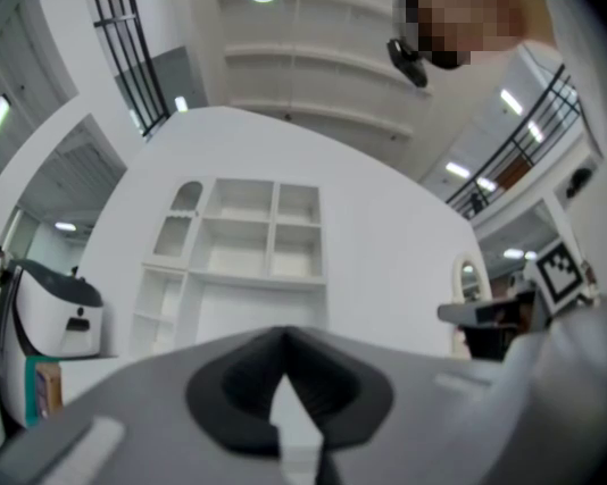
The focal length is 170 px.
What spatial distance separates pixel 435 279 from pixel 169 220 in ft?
6.29

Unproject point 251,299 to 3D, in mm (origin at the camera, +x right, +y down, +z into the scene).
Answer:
(-294, 331, 928)

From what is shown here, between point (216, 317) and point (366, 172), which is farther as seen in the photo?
point (366, 172)

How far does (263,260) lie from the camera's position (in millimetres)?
1035

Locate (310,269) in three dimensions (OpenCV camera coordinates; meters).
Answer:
(0.047, 0.171, 1.062)

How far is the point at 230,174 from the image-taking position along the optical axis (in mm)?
1292

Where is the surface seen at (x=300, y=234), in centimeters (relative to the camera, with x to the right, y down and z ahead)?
(-1.6, -4.7, 101.1)

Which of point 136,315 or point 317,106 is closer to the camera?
point 136,315

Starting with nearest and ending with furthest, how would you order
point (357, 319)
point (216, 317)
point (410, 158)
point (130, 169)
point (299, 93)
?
1. point (216, 317)
2. point (357, 319)
3. point (130, 169)
4. point (299, 93)
5. point (410, 158)

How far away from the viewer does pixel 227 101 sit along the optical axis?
11.638 ft

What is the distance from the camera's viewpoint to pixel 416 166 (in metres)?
4.97

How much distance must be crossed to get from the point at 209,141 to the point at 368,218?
171.6cm

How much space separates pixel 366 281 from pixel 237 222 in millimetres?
887

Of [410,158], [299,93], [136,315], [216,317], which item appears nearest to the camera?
[136,315]

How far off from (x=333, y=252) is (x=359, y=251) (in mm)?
195

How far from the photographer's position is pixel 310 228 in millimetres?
953

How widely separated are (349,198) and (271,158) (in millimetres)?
783

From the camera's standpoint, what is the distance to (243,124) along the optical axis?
1.67 m

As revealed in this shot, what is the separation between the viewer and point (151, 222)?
39.06 inches

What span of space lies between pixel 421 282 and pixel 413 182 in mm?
1142

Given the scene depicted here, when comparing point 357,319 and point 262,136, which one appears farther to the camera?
point 262,136

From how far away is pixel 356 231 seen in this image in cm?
125.0

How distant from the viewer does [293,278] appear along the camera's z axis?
0.79 metres
